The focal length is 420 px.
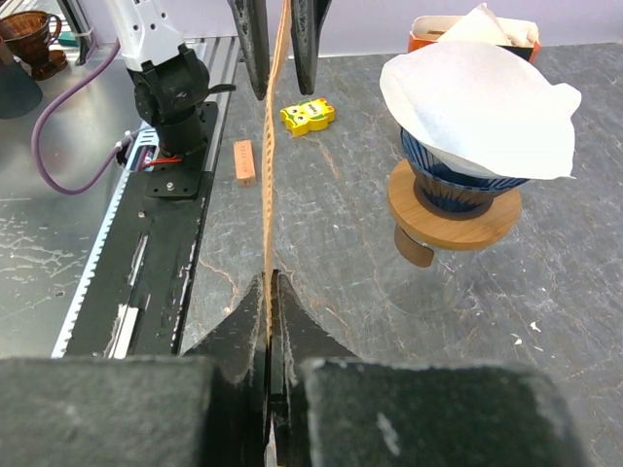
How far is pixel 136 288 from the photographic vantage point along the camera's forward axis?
45.9 cm

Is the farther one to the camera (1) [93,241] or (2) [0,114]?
(2) [0,114]

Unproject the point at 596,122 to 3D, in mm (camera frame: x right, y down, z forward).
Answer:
(387, -152, 607)

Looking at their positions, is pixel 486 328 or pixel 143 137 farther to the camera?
pixel 143 137

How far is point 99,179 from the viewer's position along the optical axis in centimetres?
56.5

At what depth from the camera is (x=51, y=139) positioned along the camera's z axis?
62.1 cm

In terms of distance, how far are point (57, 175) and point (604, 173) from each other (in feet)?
2.377

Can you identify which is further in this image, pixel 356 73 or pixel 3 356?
pixel 356 73

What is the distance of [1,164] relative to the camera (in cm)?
58.9

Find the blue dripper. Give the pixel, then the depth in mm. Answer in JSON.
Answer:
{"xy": [449, 186], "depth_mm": 289}

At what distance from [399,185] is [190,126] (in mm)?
319

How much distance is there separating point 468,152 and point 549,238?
30.8 cm

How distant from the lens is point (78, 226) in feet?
1.682

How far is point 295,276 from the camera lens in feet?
1.528

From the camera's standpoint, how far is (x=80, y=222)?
0.517 m

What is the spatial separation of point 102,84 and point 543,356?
0.755 m

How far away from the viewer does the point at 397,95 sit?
275 millimetres

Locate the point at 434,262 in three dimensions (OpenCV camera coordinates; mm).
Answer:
(134, 32, 475)
